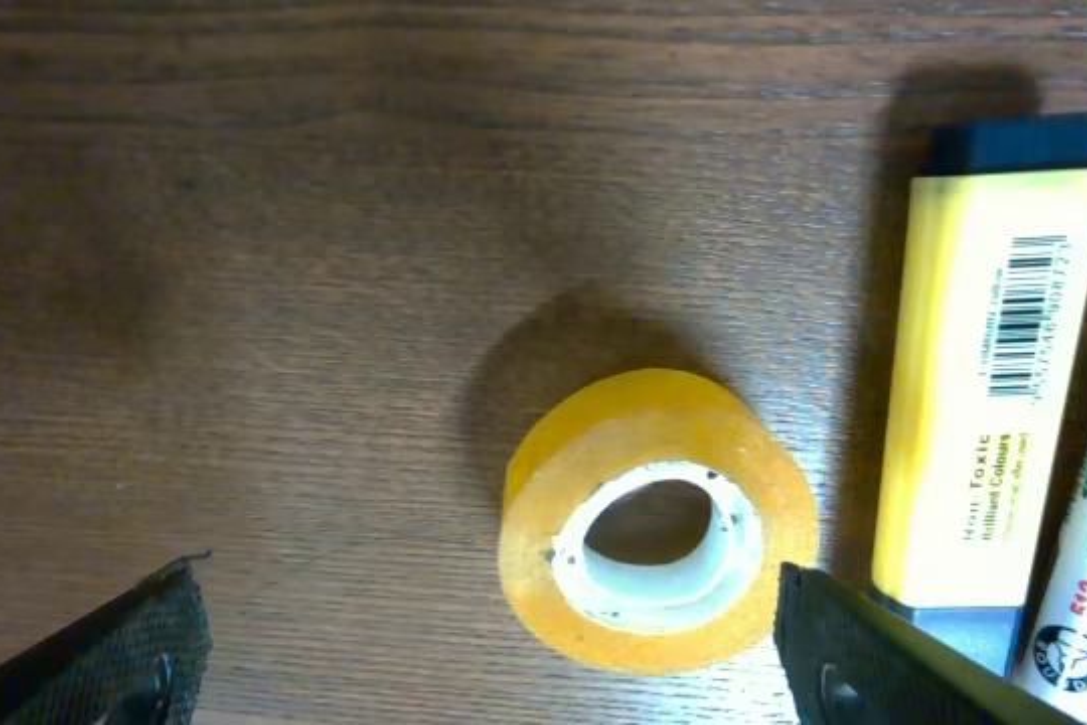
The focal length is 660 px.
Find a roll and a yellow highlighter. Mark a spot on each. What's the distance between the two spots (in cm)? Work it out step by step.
Roll: pixel (653, 425), depth ≈ 10.7 cm
Yellow highlighter: pixel (1011, 188), depth ≈ 9.6 cm
Difference in the image plane ≈ 6.2 cm
Depth difference = 10.7 - 9.6 = 1.1 cm
Distance = sqrt(difference in the image plane^2 + depth difference^2) = sqrt(6.2^2 + 1.1^2) = 6.3 cm
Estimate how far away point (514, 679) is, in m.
0.147
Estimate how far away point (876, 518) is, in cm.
13.0
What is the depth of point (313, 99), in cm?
11.1
